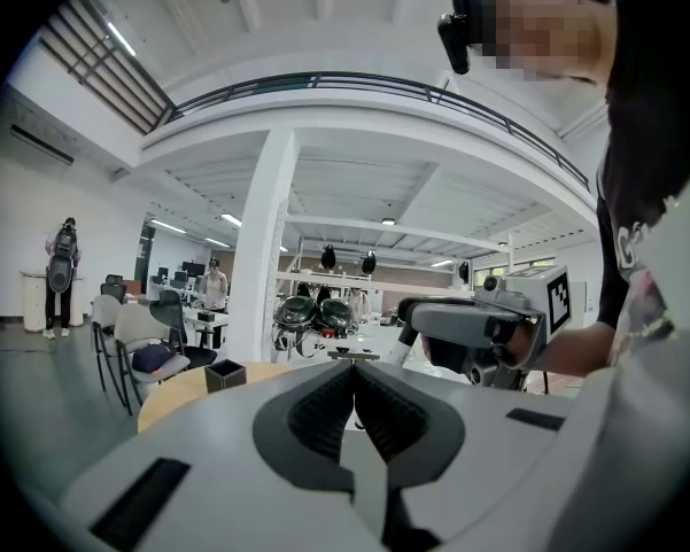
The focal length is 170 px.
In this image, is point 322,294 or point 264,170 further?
point 322,294

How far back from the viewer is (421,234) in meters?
1.211

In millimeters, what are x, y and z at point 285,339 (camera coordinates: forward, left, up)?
(1157, 422, -447)

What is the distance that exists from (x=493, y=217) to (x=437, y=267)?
179.8cm

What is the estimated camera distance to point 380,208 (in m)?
3.009

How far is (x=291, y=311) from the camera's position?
124.2 cm

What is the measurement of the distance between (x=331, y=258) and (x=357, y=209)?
175.3 cm

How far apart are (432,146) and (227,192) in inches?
133.24

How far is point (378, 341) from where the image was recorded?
4.077 feet

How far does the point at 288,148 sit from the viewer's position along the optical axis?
119.0 cm

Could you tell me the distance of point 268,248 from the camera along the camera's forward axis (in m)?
1.174

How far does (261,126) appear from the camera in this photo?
118.1cm

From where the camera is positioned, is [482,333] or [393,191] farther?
[393,191]

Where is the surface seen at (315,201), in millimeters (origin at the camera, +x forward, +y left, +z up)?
(3009, 553, 1372)

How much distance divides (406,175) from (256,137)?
178.5 centimetres

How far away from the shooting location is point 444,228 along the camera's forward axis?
11.306ft

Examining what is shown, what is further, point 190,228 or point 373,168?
point 190,228

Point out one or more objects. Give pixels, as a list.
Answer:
- bench [170,401]
- pen holder [224,375]
